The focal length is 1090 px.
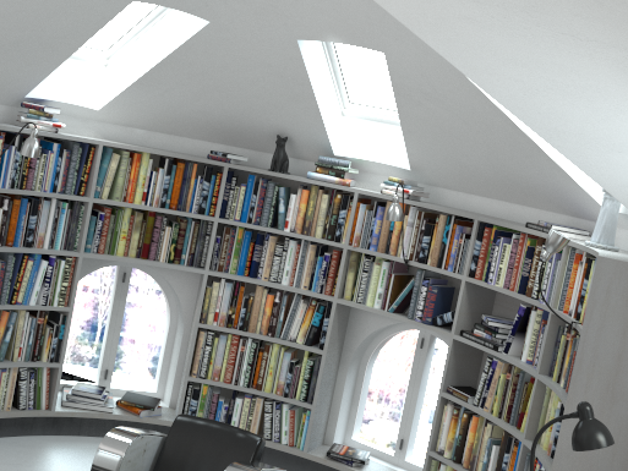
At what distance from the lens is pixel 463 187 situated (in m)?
7.39

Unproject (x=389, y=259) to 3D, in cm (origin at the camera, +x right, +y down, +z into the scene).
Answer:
(52, 17, 756)

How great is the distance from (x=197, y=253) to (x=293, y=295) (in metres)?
0.79

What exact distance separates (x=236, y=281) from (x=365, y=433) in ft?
71.1

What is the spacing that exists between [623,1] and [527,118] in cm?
93

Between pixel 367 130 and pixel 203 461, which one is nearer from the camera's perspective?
pixel 203 461

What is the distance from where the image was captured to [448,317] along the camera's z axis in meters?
7.10

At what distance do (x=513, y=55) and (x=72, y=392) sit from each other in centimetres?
489

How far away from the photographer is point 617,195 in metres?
4.49

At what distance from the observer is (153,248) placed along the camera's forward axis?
298 inches

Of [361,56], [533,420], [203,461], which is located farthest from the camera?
[361,56]

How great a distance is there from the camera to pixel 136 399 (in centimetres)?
777

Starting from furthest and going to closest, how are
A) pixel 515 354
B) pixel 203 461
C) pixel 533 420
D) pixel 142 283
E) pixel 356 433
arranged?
pixel 142 283, pixel 356 433, pixel 515 354, pixel 533 420, pixel 203 461

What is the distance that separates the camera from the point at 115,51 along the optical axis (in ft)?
23.8

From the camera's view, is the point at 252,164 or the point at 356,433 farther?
the point at 356,433

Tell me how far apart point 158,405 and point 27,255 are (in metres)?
1.56

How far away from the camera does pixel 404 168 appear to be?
24.8 feet

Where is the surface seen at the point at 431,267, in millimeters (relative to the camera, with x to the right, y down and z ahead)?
(767, 207, 7171)

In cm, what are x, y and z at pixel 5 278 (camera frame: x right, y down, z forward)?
(-199, 28, 692)

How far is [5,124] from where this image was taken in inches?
271

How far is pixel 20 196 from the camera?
690cm

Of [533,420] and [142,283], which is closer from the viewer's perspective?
[533,420]

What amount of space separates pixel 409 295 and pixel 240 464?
7.37 ft
